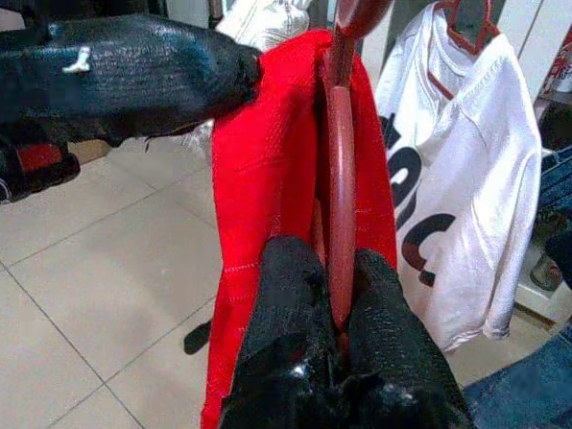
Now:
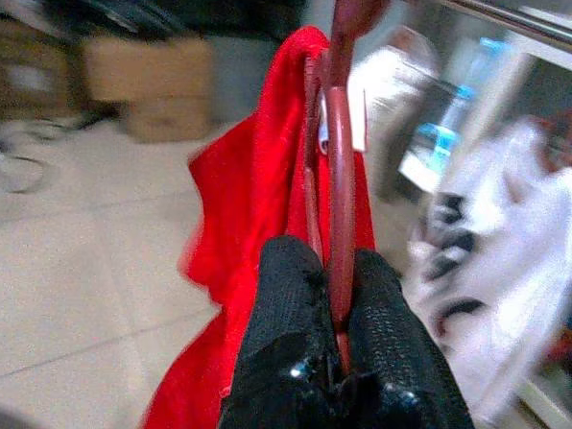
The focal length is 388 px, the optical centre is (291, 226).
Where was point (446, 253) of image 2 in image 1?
[398, 179]
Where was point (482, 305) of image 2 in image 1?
[453, 220]
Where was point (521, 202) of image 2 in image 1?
[456, 95]
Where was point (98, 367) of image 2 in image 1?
out of view
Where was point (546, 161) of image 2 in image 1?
[466, 44]
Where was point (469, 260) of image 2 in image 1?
[423, 177]
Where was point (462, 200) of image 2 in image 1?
[392, 118]
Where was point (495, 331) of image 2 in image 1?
[477, 238]
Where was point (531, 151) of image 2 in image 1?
[445, 40]
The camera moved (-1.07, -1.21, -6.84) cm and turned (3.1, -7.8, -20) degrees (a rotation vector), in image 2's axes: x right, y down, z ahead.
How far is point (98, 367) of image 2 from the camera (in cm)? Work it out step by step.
Match in image 1: out of view, so can't triangulate
Estimated depth ≈ 88.3 cm
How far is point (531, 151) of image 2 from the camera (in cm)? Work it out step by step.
Match in image 1: (445, 40)
Lens distortion: small
Without the rotation = (445, 40) rotated by (-3.1, 7.8, 20) degrees = (561, 128)
Shift in x = 561 - 531 = 30 px
Pixels from centre = 561 - 291 = 270 px
Depth = (focal length × move right - pixels from centre × move ahead) / shift = (388 × (-1.07) - 270 × (-6.84)) / 30 = (-415.16 - (-1846.8)) / 30 = 1431.64 / 30 = 47.7 cm
